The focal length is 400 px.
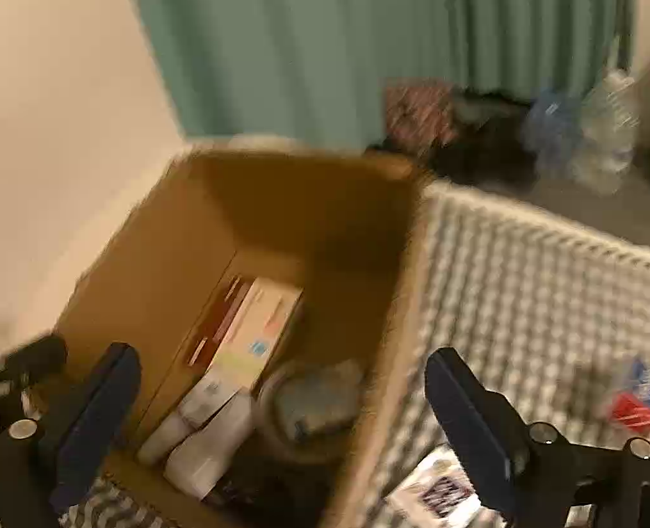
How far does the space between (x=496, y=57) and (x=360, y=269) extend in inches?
70.87

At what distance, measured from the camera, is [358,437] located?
6.68 inches

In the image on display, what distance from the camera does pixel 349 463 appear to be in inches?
6.45

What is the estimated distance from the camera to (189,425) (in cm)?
28.9

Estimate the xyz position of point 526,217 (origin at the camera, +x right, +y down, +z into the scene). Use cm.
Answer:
(22.4, -4.8, 39.3)

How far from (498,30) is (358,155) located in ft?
5.91

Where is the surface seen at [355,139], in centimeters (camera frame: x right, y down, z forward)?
(9.7, -38.1, 117.6)

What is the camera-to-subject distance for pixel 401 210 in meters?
0.30

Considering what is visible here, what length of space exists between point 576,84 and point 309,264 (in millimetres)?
1819

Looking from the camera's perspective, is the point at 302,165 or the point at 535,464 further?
the point at 302,165

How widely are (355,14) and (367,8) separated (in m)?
0.09

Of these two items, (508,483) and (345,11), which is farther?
(345,11)

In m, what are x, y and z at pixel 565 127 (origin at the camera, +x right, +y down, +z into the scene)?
(0.902, -0.480, 1.201)

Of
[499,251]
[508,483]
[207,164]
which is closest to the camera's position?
[508,483]

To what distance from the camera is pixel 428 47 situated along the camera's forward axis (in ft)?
5.08

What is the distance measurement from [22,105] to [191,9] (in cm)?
38.2

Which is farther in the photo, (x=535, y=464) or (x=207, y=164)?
(x=207, y=164)

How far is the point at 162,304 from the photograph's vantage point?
1.134ft

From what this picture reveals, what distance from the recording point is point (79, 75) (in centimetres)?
41.1

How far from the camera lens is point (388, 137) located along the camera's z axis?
4.815ft

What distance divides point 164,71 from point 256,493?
72.1cm

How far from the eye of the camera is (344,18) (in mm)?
938

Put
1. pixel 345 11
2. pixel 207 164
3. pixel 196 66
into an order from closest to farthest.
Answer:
pixel 207 164 → pixel 196 66 → pixel 345 11
